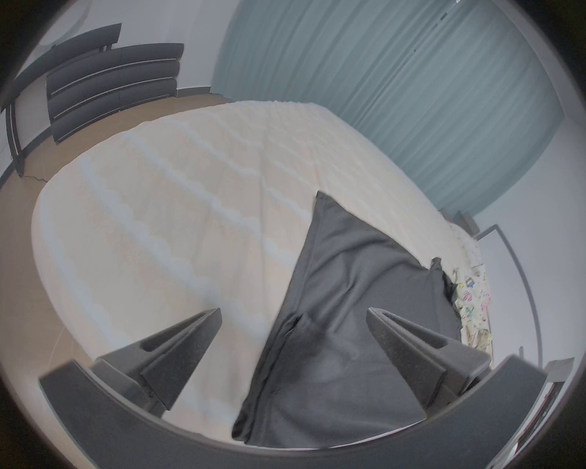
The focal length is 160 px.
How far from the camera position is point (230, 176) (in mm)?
198

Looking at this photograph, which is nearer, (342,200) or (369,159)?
(342,200)

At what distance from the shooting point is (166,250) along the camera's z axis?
116 millimetres

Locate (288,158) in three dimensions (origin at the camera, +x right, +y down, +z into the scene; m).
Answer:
(-0.007, -0.152, 0.296)

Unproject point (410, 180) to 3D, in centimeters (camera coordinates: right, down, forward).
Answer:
(89.1, -40.7, 99.3)

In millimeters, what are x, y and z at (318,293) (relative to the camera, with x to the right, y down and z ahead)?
(28, 62, 160)

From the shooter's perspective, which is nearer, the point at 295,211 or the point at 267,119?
the point at 295,211

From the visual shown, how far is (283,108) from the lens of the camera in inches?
19.20

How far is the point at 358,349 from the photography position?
142mm

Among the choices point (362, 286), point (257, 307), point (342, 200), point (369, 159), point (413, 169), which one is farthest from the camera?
point (413, 169)

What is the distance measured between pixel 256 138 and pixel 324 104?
4.537 feet

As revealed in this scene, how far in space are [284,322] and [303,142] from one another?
0.399m

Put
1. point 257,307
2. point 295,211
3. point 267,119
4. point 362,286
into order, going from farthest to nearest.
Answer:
point 267,119, point 295,211, point 362,286, point 257,307

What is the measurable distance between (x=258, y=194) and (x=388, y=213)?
348 mm

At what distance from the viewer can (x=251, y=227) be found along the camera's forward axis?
170 mm

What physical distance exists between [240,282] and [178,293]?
0.053m

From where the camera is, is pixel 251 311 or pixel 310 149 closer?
pixel 251 311

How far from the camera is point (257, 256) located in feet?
0.511

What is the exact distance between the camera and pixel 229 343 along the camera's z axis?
4.11 inches

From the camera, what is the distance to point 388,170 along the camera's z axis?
72.2cm

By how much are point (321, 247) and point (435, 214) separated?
1216 millimetres

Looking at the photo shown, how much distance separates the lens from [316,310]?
0.147 meters

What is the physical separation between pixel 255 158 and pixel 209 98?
1912 millimetres
